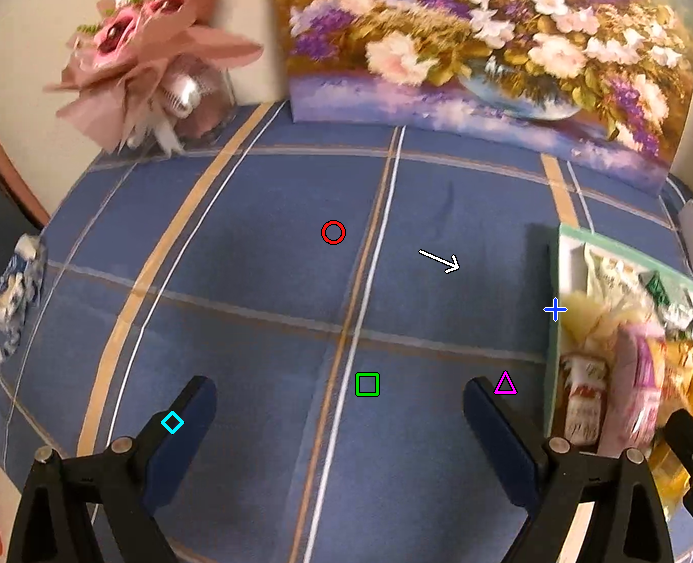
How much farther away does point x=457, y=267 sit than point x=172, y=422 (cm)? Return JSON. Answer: {"value_cm": 18.9}
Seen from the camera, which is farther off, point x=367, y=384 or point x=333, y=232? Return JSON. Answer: {"value": "point x=333, y=232"}
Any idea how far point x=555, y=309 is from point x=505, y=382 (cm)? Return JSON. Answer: {"value_cm": 7.2}
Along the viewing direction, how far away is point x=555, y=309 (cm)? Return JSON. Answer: {"value_cm": 20.8}
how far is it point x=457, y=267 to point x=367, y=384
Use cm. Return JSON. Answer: {"value_cm": 12.7}
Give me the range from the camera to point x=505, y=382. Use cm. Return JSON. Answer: {"value_cm": 20.5}
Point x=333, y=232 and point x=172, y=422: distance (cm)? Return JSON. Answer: {"value_cm": 24.1}
